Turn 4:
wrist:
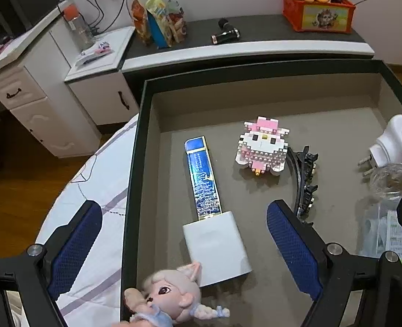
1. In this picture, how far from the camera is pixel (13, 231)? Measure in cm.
The distance between the camera and pixel (13, 231) comes out to 97.4 cm.
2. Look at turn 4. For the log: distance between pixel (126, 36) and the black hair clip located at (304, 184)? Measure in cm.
Measured in 3D, the distance from pixel (126, 36) to the black hair clip located at (304, 184) is 109.3 cm.
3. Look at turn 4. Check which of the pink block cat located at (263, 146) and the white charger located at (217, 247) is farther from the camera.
Checking the pink block cat located at (263, 146) against the white charger located at (217, 247), the farther from the camera turns out to be the pink block cat.
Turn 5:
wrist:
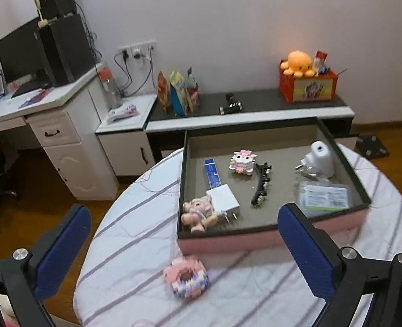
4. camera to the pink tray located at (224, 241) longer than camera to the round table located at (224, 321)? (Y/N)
Y
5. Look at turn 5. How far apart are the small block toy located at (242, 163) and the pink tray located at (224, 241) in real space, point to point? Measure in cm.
The distance separating the small block toy located at (242, 163) and the pink tray located at (224, 241) is roughly 15.8 cm.
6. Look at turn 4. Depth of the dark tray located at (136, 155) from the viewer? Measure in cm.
In camera coordinates, the dark tray located at (136, 155) has a depth of 17.1 cm.
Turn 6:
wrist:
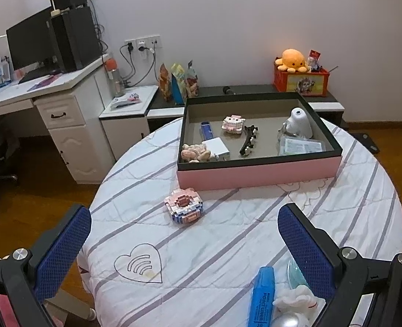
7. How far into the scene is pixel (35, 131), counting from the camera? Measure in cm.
Pixel (35, 131) is at a depth of 183.7 cm.
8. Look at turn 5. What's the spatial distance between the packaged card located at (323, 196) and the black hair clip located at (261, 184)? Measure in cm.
Taking depth into account, the packaged card located at (323, 196) and the black hair clip located at (261, 184) are 10.9 cm apart.
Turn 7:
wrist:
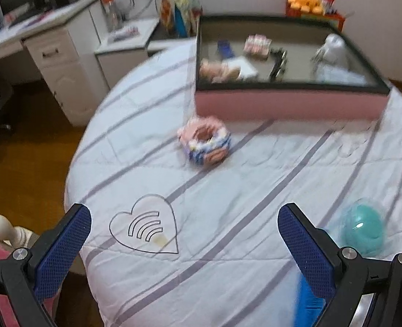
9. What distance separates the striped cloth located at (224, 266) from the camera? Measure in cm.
Along the camera's viewing axis, the striped cloth located at (224, 266) is 18.3 cm out.
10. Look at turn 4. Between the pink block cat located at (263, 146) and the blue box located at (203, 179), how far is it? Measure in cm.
A straight line from the blue box located at (203, 179) to the pink block cat located at (263, 146) would be 5.8 cm long.
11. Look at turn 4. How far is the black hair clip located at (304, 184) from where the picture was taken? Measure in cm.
The estimated depth of the black hair clip located at (304, 184) from the camera is 17.7 cm.
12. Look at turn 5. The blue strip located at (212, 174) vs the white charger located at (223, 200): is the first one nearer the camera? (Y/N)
N
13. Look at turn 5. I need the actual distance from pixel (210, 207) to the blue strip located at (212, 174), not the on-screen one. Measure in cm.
The distance from pixel (210, 207) to the blue strip located at (212, 174) is 9.0 cm.
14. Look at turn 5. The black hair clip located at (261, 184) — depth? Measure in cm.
Along the camera's viewing axis, the black hair clip located at (261, 184) is 37.2 cm out.
